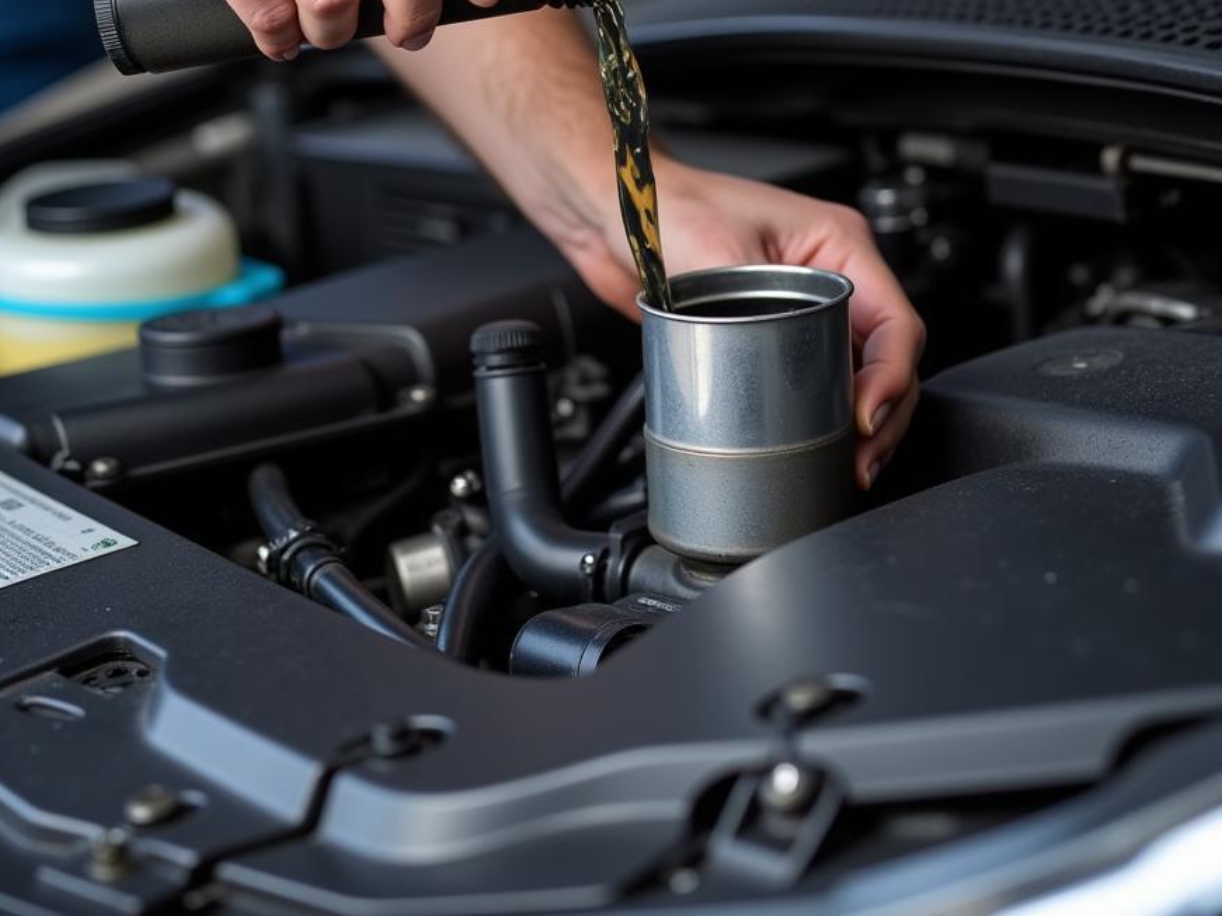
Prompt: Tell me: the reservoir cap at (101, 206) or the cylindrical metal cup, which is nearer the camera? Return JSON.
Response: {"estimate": "cylindrical metal cup"}

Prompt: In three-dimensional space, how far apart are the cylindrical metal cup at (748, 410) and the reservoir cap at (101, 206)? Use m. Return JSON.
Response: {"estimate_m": 0.49}

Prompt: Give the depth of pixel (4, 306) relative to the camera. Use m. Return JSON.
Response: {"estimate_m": 1.42}

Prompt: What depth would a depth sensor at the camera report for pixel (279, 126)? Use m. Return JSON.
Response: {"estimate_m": 1.64}

